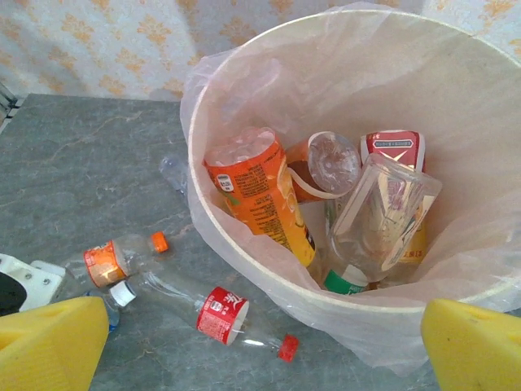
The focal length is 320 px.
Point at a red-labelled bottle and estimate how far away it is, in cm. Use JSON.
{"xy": [220, 314], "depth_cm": 39.4}
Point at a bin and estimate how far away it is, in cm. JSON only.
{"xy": [278, 278], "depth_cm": 17.6}
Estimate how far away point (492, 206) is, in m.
0.25
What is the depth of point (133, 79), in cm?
62.7
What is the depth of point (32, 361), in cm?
6.5
